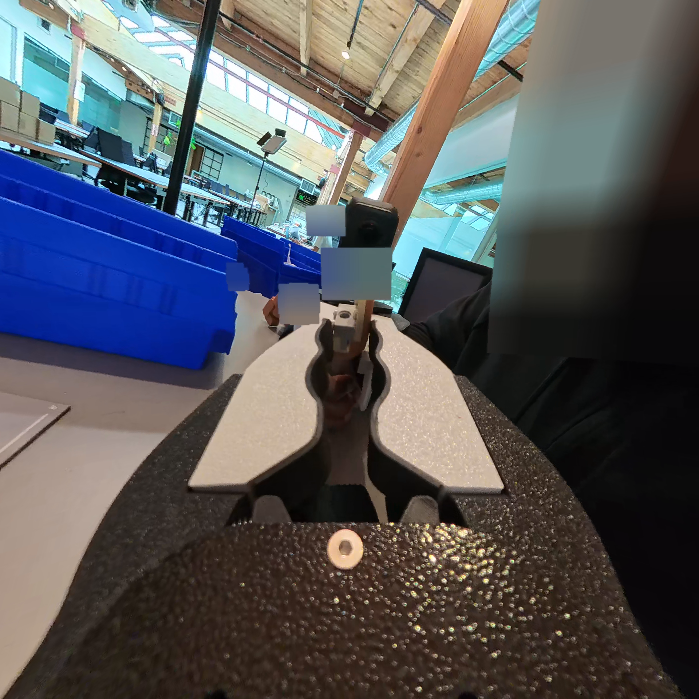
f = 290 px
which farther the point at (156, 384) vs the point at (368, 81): point at (368, 81)
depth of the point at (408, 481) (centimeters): 6.6
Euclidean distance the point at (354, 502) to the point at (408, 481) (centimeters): 17.2
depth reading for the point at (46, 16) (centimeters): 471.9
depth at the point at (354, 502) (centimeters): 21.6
